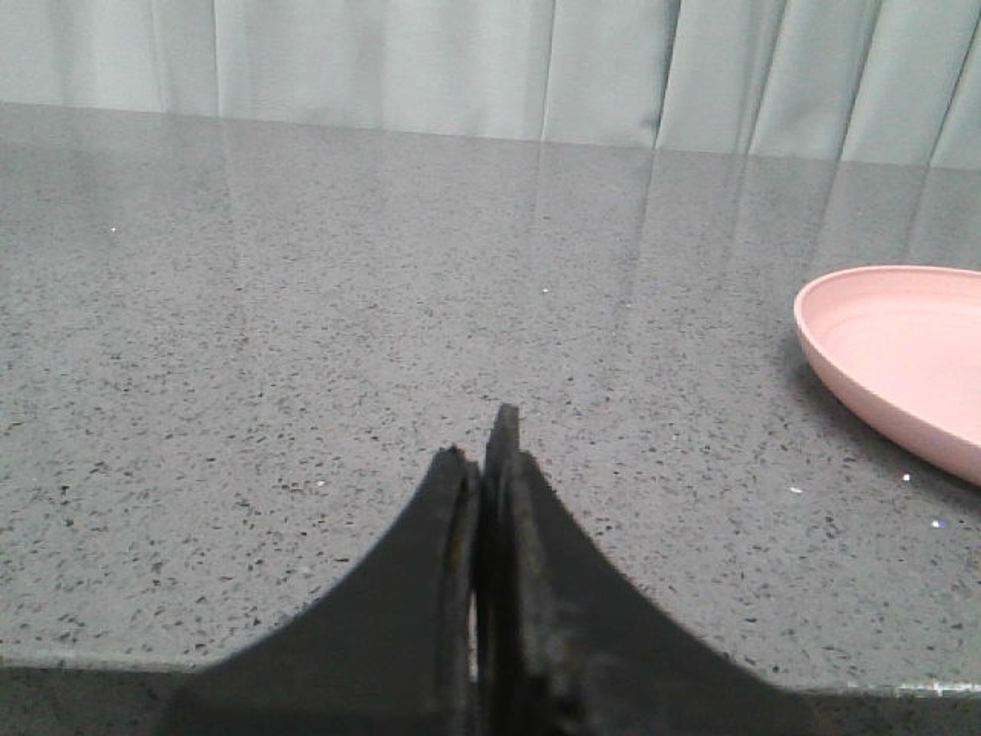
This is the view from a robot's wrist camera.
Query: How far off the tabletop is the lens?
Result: The camera is at 15.4cm.
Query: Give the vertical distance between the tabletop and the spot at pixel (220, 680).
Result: Its height is 10.4cm.
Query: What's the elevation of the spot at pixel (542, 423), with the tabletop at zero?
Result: It's 0.0cm up.
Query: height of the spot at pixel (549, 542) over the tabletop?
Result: Its height is 9.4cm.
